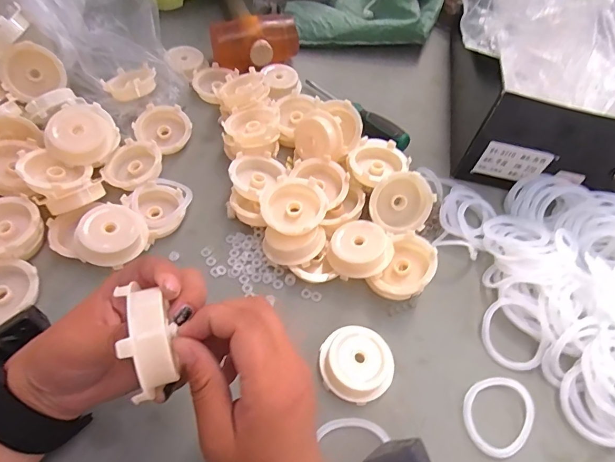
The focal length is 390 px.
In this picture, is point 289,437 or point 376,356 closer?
point 289,437

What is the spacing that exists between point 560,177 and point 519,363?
0.653 ft

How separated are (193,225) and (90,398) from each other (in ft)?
0.574

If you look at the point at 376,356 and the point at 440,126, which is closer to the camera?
the point at 376,356

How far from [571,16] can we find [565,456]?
14.43 inches

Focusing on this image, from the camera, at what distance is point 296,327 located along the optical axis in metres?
0.331

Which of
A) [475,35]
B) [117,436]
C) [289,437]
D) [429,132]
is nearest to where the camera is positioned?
[289,437]

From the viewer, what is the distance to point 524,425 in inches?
12.04

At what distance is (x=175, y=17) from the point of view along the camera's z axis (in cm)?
55.3

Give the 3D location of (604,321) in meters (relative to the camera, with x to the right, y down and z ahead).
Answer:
(0.251, 0.076, 0.332)

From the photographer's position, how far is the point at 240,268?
360 millimetres

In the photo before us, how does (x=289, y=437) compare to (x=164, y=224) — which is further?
(x=164, y=224)

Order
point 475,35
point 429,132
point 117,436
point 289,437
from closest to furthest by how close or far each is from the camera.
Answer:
point 289,437
point 117,436
point 475,35
point 429,132

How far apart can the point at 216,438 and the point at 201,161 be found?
0.995 feet

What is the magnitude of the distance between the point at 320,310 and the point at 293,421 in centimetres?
16.1

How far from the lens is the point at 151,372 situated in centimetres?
18.6

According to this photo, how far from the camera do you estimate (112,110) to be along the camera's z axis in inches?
16.61

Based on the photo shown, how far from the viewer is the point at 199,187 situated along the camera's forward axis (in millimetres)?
407

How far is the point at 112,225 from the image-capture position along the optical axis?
34.2 cm

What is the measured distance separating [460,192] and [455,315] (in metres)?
0.137

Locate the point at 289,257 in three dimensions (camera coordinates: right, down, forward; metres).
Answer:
(-0.016, 0.024, 0.348)

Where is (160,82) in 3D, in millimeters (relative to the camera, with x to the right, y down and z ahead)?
(-169, -171, 451)

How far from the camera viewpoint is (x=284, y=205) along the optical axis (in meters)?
0.359
